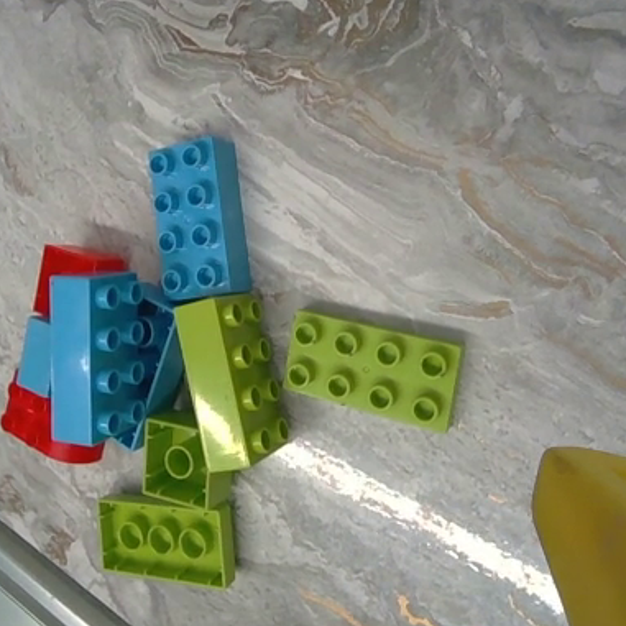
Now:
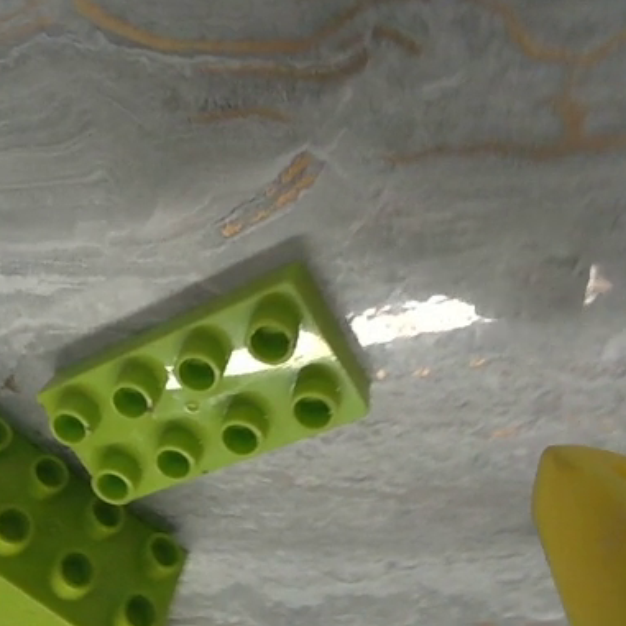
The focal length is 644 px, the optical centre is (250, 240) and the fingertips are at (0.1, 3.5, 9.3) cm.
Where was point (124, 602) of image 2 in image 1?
[263, 429]
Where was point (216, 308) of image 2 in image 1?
[411, 334]
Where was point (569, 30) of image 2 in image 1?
out of view
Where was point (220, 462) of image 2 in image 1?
[357, 404]
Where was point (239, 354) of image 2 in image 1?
[409, 360]
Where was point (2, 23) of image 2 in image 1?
[422, 154]
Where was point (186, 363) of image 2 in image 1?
[382, 347]
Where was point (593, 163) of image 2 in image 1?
out of view
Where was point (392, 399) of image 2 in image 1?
[455, 442]
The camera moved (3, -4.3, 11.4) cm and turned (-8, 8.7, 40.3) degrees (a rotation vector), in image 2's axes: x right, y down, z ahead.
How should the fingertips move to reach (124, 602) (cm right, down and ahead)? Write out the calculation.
Same point in image 1: (263, 429)
Lens distortion: small
Corrected for the turn = (263, 429) rotated by (8, -8.7, -40.3) degrees = (259, 322)
Disparity in y = 322 - 602 = -280 px
Pixels from centre = 322 - 240 = 82 px
Depth = (focal length * move down - pixels from centre * move ahead) / disparity = (644 * (-4.3) - 82 * 11.4) / (-280) = (-2769.2 - 934.8) / (-280) = -3704 / (-280) = 13.2 cm
Right of the camera = (x - centre x) * depth / focal length = (124 - 250) * 13.2 / 644 = -2.6 cm
Down from the camera = (y - centre y) * depth / focal length = (602 - 240) * 13.2 / 644 = 7.4 cm
Offset = (right, down, depth) - fingertips = (-2.6, 7.4, 13.2) - (0.1, 3.5, 9.3) = (-2.7, 3.9, 3.9) cm
Between the fingers? no
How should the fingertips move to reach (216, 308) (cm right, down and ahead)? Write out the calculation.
Same point in image 1: (411, 334)
Lens distortion: small
Corrected for the turn = (411, 334) rotated by (8, -8.7, -40.3) degrees = (309, 159)
Disparity in y = 159 - 308 = -149 px
Pixels from centre = 159 - 240 = -81 px
Depth = (focal length * move down - pixels from centre * move ahead) / disparity = (644 * (-4.3) - (-81) * 11.4) / (-149) = (-2769.2 - (-923.4)) / (-149) = -1845.8 / (-149) = 12.4 cm
Right of the camera = (x - centre x) * depth / focal length = (216 - 250) * 12.4 / 644 = -0.7 cm
Down from the camera = (y - centre y) * depth / focal length = (308 - 240) * 12.4 / 644 = 1.3 cm
Offset = (right, down, depth) - fingertips = (-0.7, 1.3, 12.4) - (0.1, 3.5, 9.3) = (-0.8, -2.2, 3.1) cm
Between the fingers? no
